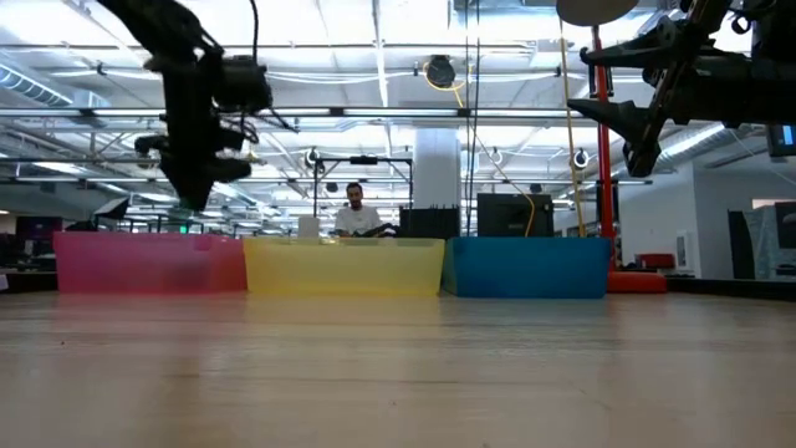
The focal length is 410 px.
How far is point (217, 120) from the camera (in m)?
0.569
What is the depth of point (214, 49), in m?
0.529
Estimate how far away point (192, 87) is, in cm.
51.9
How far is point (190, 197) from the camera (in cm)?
58.6
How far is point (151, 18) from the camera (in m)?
0.490
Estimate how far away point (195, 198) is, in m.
0.588
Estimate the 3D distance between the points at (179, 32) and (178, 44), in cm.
1.4
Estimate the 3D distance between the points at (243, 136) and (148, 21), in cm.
18.2
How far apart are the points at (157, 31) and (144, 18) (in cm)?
1.8
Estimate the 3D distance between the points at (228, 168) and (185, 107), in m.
0.095
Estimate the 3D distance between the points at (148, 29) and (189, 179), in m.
0.189
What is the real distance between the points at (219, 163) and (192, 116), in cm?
7.2
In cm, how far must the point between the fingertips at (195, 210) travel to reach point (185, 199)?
2.3
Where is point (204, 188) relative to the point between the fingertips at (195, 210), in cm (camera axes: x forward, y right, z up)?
-2.4, 2.5, 3.2
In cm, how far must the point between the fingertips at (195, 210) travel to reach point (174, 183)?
5.3
